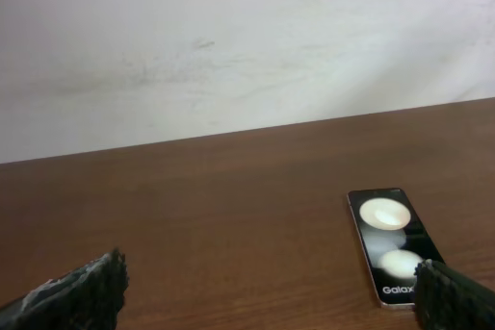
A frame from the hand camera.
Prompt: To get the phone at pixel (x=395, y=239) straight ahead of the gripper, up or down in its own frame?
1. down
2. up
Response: 1. down

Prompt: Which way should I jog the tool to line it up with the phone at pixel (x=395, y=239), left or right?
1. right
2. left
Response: 1. right

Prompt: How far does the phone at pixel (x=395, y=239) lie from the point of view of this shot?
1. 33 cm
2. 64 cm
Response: 1. 33 cm

